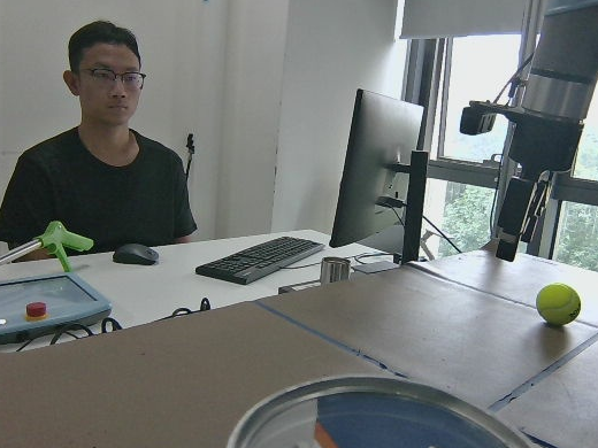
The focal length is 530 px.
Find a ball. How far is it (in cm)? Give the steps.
Position in the image: (559, 301)
Endpoints: (558, 283), (558, 324)
Apparent size = 324 - 283 = 41 px
Actual size ≈ 6.6 cm
Depth = focal length · actual size / apparent size = 530 · 6.6 / 41 = 85.3 cm
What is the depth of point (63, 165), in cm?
137.6
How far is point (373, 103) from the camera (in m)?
1.093
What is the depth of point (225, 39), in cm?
264.0
